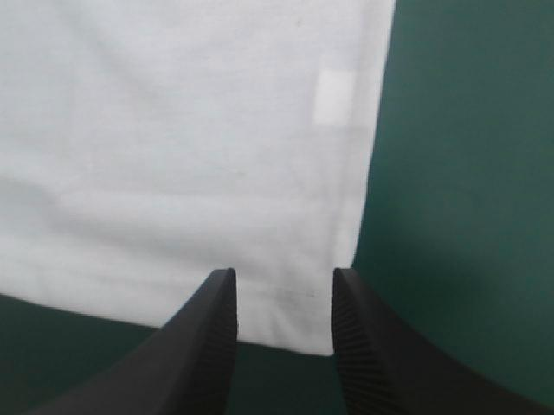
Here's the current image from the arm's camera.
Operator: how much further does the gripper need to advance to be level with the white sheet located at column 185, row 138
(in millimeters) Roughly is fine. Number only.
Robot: 60
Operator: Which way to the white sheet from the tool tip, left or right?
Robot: left
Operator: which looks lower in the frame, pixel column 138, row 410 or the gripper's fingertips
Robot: pixel column 138, row 410
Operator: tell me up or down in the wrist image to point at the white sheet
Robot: up
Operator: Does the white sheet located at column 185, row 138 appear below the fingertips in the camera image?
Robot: no
